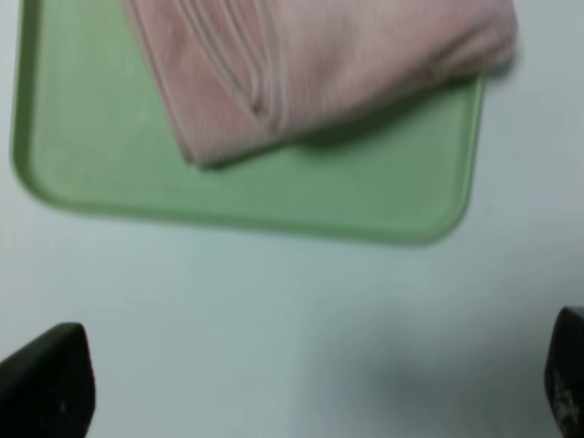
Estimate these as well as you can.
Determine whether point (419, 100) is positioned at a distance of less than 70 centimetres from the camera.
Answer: Yes.
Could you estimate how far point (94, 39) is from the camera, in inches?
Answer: It's 12.3 inches away.
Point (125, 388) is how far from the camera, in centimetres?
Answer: That's 31.4 centimetres.
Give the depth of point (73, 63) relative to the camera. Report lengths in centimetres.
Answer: Roughly 31.4 centimetres from the viewpoint.
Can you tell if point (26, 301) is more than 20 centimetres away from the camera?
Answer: Yes.
